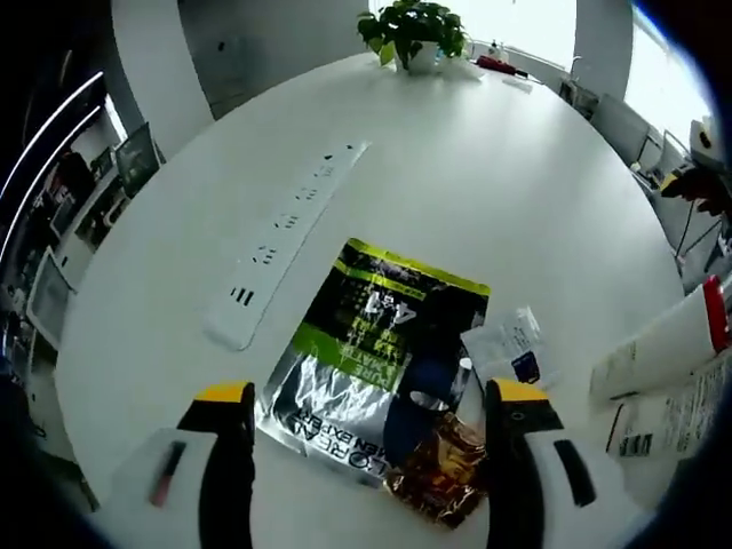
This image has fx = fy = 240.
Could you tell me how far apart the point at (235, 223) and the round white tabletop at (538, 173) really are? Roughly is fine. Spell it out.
Fifteen inches.
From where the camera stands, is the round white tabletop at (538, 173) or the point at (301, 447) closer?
The point at (301, 447).
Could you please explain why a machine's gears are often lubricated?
Lubrication reduces friction and wear between the gear teeth and helps carry away heat.
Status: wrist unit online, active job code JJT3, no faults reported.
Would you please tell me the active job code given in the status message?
JJT3
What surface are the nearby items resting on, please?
A smooth white tabletop
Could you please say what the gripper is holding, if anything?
Nothing; its jaws are open
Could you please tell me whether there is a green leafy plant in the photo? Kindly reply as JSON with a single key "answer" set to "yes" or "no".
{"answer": "yes"}
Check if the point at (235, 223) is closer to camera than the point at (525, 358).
No.
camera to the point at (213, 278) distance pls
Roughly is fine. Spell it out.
Eight inches.
